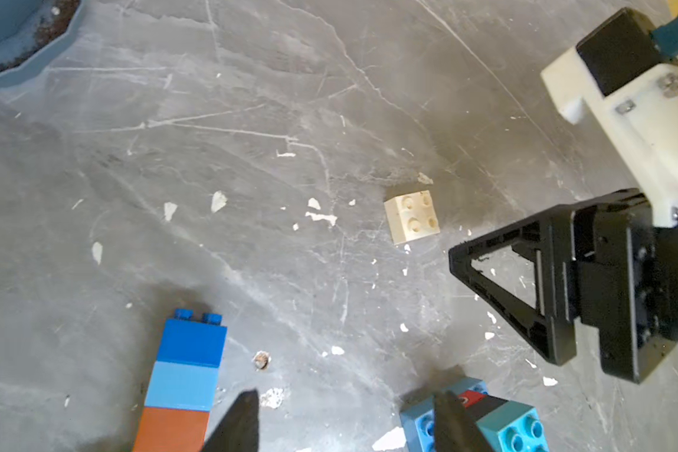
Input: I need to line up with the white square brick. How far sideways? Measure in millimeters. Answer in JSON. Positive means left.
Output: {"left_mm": -54}
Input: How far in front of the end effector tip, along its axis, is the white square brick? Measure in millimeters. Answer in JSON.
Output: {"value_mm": 189}
